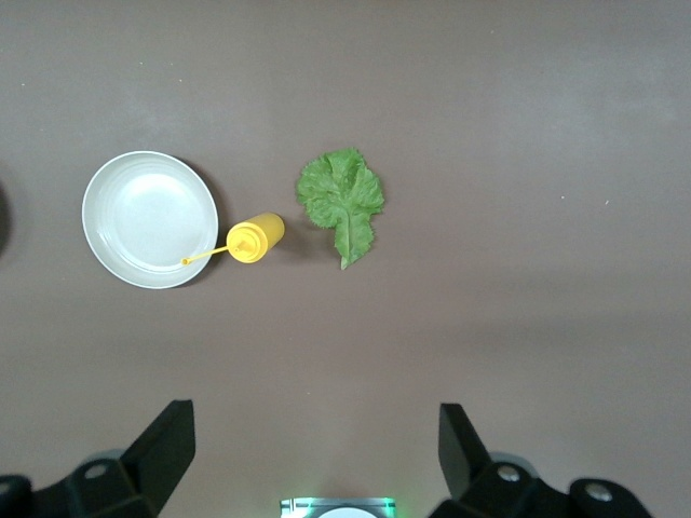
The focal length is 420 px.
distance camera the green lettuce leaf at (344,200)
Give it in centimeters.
Roughly 59.4 cm.
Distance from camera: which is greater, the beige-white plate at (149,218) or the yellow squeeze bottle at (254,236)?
The beige-white plate, it's more distant.
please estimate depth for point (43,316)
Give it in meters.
That's 0.658 m.
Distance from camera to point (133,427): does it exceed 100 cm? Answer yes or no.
no
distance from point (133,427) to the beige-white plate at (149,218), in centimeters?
It's about 35.6 cm.
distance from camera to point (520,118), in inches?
I'd say 23.0 in.
